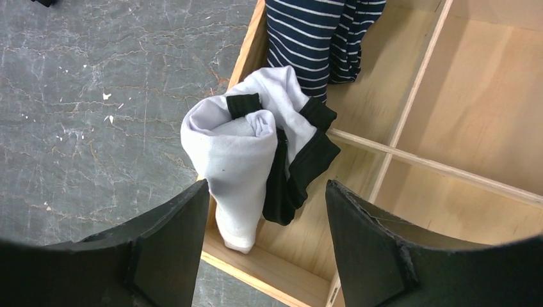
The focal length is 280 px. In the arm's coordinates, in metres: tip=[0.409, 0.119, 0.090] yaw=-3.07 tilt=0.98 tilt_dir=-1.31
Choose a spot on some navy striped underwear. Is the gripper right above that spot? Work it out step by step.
Navy striped underwear: pixel (317, 28)
Going straight down, the gripper lands at: (275, 184)
Gap right in the image ≈ 0.027 m
Gap up in the image ≈ 0.092 m
Image right, in the arm's axes = (cos(yaw), sin(yaw)) = (cos(-3.07), sin(-3.07)) = (-0.997, -0.072)
Image up, in the arm's axes = (-sin(yaw), cos(yaw)) = (0.072, -0.997)
Move = gap right · image right + gap up · image up = 0.027 · (-0.997, -0.072) + 0.092 · (0.072, -0.997) = (-0.020, -0.094) m
New position = tip + move = (0.409, 0.119) + (-0.020, -0.094) = (0.389, 0.025) m
Distance to move = √((-0.020)² + (-0.094)²) = 0.096 m
Lined up (within 0.02 m)? 0.096 ≥ 0.02, so no
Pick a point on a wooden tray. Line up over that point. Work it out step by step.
Wooden tray: pixel (436, 132)
Going straight down, the gripper lands at: (275, 184)
Gap right in the image ≈ 0.103 m
Gap up in the image ≈ 0.035 m
Image right, in the arm's axes = (cos(yaw), sin(yaw)) = (cos(-3.07), sin(-3.07)) = (-0.997, -0.072)
Image up, in the arm's axes = (-sin(yaw), cos(yaw)) = (0.072, -0.997)
Move = gap right · image right + gap up · image up = 0.103 · (-0.997, -0.072) + 0.035 · (0.072, -0.997) = (-0.100, -0.042) m
New position = tip + move = (0.409, 0.119) + (-0.100, -0.042) = (0.309, 0.077) m
Distance to move = √((-0.100)² + (-0.042)²) = 0.108 m
Lined up to begin with (within 0.02 m)? 0.108 ≥ 0.02, so no
